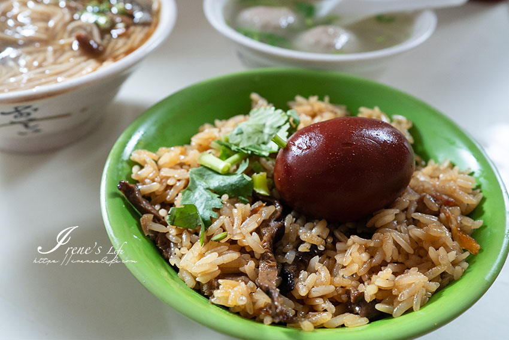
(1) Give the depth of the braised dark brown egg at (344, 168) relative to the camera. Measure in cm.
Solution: Around 25.8 centimetres
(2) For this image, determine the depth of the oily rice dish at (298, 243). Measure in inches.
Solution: Around 10.4 inches
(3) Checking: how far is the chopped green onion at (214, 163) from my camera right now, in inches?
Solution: Around 11.0 inches
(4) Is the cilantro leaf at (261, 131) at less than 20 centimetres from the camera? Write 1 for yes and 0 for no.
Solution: 0
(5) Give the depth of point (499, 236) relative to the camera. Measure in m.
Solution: Around 0.260 metres
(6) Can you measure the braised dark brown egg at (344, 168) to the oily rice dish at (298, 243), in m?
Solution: Around 0.033 metres
